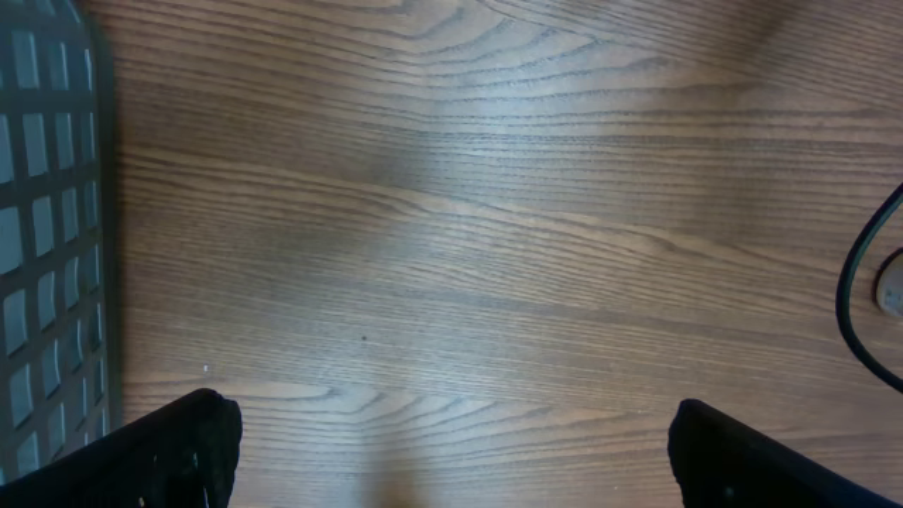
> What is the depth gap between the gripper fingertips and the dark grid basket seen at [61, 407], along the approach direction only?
10.6 cm
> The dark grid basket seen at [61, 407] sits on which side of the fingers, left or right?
left
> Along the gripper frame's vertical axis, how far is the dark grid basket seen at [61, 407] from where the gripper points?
down by 10.3 cm
